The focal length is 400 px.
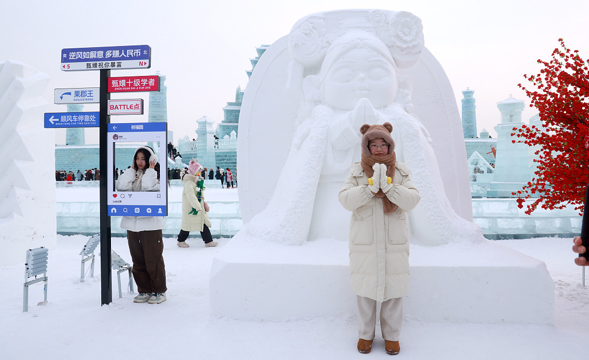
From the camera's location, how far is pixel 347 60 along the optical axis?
345 cm

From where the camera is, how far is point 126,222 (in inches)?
135

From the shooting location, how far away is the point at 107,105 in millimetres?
3295

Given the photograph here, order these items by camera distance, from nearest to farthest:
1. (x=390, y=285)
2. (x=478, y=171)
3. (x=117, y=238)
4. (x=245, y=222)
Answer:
(x=390, y=285) → (x=245, y=222) → (x=117, y=238) → (x=478, y=171)

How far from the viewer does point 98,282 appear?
4.13m

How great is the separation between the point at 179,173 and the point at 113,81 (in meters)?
16.6

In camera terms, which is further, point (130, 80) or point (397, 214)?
point (130, 80)

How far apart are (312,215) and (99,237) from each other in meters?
2.58

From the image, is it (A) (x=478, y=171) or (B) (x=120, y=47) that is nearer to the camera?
(B) (x=120, y=47)

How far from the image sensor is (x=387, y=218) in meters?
2.33

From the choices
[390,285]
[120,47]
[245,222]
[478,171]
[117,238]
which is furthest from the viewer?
[478,171]

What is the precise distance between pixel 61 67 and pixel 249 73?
17471 mm

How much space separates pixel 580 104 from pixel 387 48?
167cm

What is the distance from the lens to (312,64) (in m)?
3.78

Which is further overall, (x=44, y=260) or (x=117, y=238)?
(x=117, y=238)

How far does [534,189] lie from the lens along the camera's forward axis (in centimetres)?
348

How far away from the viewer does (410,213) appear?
10.6 feet

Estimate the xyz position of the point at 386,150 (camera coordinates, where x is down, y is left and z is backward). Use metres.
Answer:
(-0.18, -0.55, -2.38)

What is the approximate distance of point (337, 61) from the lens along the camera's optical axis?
137 inches

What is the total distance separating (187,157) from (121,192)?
2281 centimetres

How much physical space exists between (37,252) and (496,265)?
3.62 meters

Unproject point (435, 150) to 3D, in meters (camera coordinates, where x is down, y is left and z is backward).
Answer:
(-0.30, -1.44, -4.09)

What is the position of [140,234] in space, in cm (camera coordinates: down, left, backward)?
(47, 132, -342)
